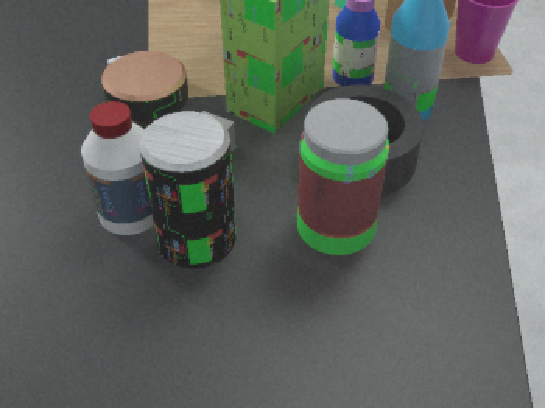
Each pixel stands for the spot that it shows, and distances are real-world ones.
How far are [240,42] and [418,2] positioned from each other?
0.173 metres

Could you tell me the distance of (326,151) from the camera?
19.22 inches

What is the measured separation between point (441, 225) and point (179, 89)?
29.8cm

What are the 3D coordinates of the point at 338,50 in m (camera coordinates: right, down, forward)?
(0.072, -0.167, 0.706)

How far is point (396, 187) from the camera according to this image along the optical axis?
621 mm

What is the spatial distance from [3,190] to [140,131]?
0.539ft

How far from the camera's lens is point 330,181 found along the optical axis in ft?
1.653

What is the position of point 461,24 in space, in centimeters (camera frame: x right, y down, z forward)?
(22.0, -20.9, 73.8)

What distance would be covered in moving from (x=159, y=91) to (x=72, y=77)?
13.1 cm

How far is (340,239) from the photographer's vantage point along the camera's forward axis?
0.552 metres

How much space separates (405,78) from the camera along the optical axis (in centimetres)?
65.1

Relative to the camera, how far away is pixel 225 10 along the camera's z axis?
23.95 inches

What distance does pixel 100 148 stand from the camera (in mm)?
532

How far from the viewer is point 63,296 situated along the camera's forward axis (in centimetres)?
55.2

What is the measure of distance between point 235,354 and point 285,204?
15.6 centimetres

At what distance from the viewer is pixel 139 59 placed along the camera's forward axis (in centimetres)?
70.7

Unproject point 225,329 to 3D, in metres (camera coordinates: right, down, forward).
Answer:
(-0.036, 0.096, 0.529)
